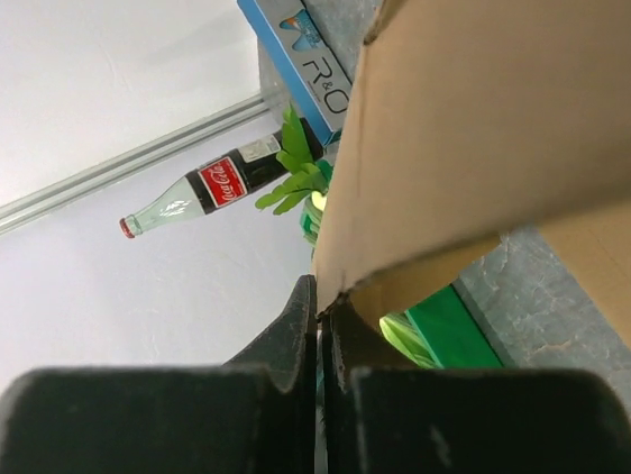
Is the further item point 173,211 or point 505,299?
point 173,211

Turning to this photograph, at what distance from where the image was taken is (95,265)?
0.73 meters

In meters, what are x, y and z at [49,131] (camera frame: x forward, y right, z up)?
(0.638, -0.384, 0.152)

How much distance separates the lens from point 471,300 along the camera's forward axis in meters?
0.44

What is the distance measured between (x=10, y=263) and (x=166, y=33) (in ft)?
1.50

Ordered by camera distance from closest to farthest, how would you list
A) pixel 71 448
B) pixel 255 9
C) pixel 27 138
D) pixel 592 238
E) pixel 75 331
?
1. pixel 71 448
2. pixel 592 238
3. pixel 255 9
4. pixel 27 138
5. pixel 75 331

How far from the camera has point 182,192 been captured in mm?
558

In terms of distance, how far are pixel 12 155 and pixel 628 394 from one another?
0.78 meters

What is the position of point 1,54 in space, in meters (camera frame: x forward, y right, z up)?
(0.500, -0.356, 0.207)

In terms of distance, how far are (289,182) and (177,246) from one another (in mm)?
403

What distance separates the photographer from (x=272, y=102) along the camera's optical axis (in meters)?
0.74

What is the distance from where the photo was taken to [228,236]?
76.7 cm

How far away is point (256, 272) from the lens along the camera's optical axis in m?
0.75

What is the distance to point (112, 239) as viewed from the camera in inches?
29.46

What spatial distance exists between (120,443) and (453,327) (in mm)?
446

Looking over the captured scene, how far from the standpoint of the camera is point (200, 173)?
0.56 m

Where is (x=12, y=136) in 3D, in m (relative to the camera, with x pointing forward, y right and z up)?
(0.612, -0.420, 0.140)

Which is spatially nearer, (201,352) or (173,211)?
(173,211)

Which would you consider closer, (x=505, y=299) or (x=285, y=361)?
(x=285, y=361)

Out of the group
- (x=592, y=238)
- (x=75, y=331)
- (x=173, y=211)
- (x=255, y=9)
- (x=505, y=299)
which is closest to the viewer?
(x=592, y=238)

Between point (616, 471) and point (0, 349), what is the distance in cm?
84.8

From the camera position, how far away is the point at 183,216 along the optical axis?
567 millimetres

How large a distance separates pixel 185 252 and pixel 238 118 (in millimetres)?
263
